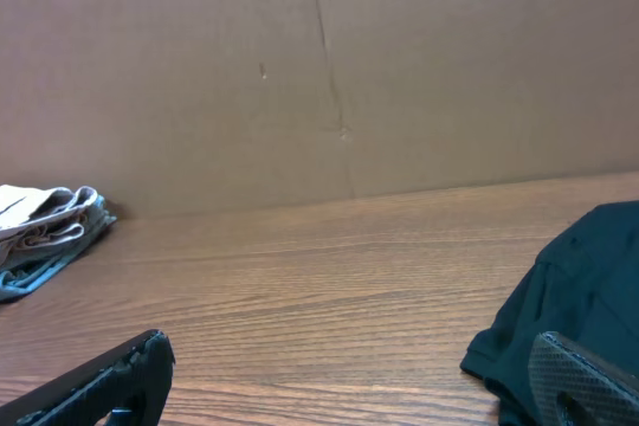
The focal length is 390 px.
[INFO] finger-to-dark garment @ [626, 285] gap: 320 mm
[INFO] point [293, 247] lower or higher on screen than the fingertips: higher
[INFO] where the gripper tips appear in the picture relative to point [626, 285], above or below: below
